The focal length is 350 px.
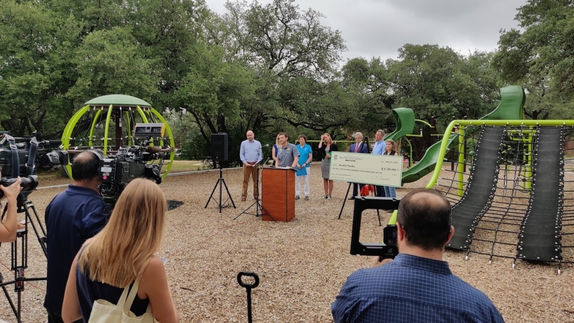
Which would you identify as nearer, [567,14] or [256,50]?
[567,14]

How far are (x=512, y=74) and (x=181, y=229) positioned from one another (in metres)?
13.9

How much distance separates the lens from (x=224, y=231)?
548 cm

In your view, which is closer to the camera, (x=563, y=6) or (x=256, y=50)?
(x=563, y=6)

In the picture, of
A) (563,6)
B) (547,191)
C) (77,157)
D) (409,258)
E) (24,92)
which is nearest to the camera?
(409,258)

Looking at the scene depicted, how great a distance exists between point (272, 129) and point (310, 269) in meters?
16.4

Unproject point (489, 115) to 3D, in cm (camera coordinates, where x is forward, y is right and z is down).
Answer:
(772, 446, -100)

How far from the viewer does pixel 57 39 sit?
10.6m

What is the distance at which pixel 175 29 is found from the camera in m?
12.8

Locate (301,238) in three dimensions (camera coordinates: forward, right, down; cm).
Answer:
(511, 20, 112)

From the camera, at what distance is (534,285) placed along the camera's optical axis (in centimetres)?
351

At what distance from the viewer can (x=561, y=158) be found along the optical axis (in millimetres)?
5105

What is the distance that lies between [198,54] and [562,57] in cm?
1126

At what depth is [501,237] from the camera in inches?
210

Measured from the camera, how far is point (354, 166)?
5.68 metres

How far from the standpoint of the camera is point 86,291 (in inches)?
51.8

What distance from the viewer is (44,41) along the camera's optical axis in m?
10.5

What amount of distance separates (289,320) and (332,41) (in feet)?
59.7

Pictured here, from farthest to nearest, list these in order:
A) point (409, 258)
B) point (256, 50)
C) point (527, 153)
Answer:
1. point (256, 50)
2. point (527, 153)
3. point (409, 258)

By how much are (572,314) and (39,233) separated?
682cm

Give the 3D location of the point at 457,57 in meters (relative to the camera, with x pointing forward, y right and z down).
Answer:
(24.45, 11.89, -7.21)

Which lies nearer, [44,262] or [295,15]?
[44,262]

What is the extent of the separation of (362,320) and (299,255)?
3416 millimetres
